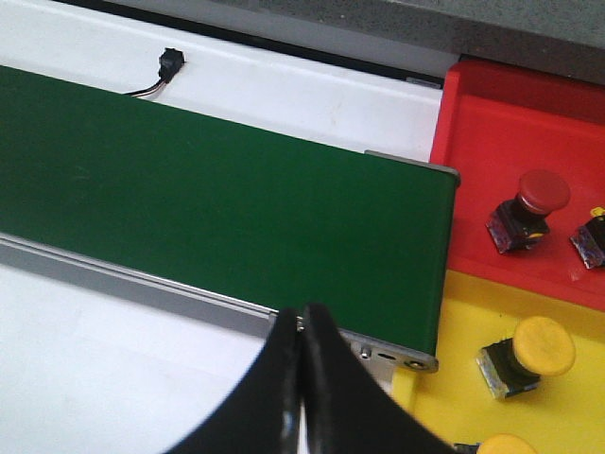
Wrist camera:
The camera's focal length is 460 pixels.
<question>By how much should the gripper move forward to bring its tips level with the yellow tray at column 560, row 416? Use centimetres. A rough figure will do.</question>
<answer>18</answer>
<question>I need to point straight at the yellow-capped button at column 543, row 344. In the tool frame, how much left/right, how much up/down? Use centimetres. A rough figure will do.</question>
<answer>right: 15; down: 11</answer>
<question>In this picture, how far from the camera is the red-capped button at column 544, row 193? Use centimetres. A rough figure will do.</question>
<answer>36</answer>
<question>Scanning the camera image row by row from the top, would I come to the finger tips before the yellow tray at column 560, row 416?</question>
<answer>yes</answer>
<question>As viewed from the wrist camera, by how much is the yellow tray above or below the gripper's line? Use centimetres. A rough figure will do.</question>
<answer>down: 19</answer>
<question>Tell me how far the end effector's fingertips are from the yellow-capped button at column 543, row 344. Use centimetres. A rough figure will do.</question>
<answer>24</answer>
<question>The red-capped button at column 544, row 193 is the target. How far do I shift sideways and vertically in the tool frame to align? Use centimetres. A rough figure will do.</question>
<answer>right: 18; down: 4</answer>
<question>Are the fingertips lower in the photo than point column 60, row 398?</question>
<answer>no</answer>
